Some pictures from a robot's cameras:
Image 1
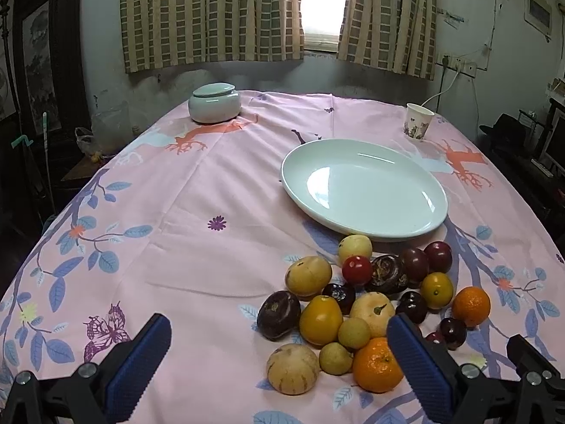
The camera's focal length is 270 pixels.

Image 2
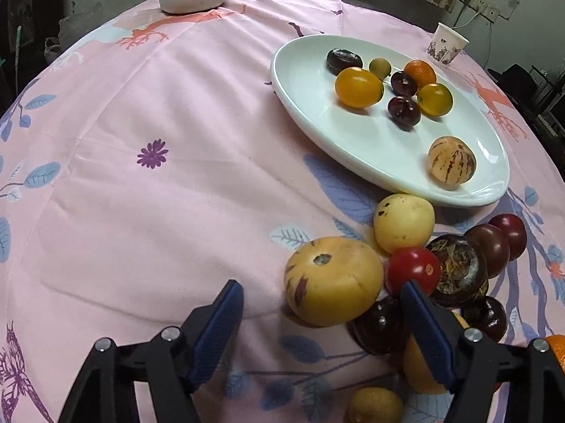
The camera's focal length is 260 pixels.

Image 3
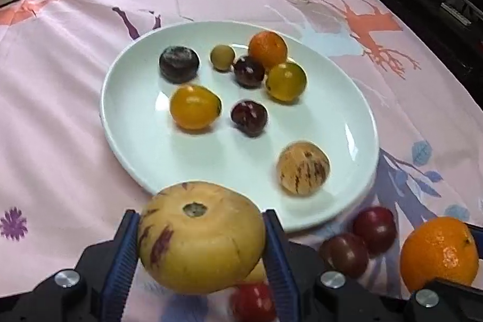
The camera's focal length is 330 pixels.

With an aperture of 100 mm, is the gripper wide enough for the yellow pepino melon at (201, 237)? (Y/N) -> Y
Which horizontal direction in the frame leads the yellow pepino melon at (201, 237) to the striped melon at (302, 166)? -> Right
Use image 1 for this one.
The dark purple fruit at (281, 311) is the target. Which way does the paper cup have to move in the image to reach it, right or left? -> Left
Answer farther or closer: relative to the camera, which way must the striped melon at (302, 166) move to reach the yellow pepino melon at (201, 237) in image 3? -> Closer
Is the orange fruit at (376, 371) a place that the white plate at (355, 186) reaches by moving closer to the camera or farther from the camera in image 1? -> Closer
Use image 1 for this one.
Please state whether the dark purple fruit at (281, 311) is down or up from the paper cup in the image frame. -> Down
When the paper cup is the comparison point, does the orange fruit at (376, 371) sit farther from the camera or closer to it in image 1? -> Closer
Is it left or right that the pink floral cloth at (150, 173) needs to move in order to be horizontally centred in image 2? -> Right
